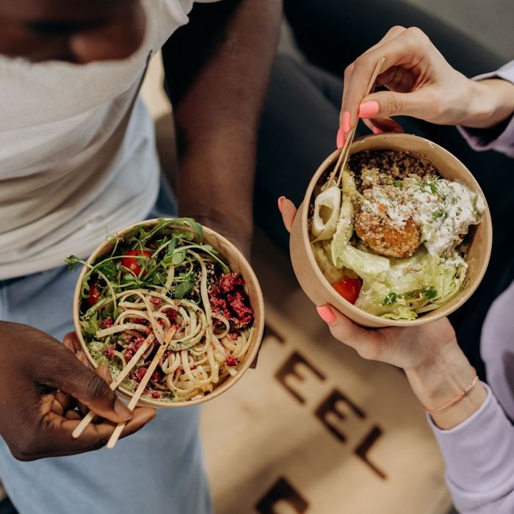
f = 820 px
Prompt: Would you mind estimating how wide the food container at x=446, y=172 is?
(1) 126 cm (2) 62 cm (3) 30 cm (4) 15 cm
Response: (4) 15 cm

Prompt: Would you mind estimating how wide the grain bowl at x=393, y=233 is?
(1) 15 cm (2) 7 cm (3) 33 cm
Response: (1) 15 cm

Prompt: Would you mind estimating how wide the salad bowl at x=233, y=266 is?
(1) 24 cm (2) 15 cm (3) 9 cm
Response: (2) 15 cm

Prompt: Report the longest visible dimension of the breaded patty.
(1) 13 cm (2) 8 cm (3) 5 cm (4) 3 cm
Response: (3) 5 cm

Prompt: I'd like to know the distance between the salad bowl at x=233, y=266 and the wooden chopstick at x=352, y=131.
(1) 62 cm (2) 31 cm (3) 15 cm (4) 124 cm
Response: (3) 15 cm

